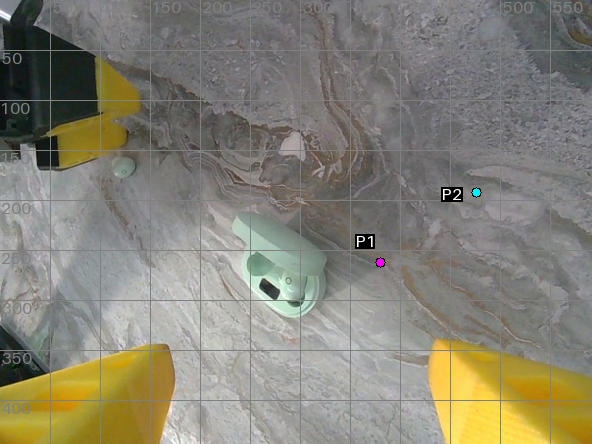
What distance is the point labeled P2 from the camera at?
18.3 cm
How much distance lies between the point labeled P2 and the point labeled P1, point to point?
6.3 cm
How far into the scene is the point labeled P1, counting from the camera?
20.7 cm
